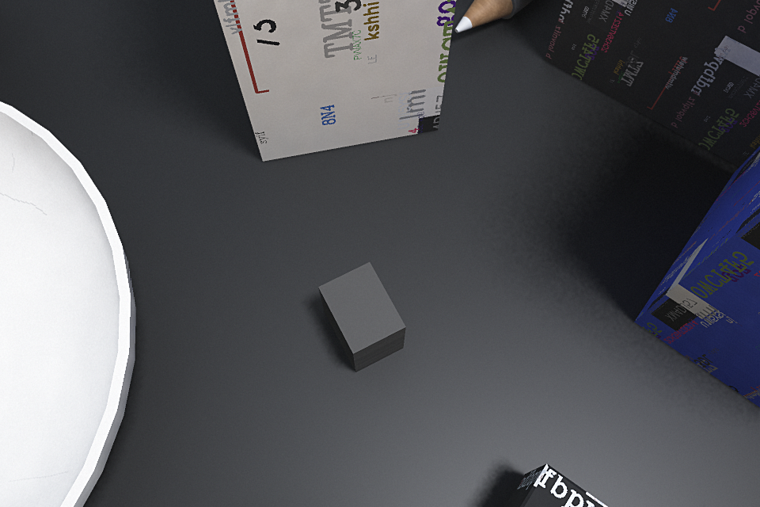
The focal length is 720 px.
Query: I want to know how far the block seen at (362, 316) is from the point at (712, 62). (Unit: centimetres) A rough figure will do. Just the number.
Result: 15
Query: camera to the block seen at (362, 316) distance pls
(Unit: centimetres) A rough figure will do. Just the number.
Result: 23
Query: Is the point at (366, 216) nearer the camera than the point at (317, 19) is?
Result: no
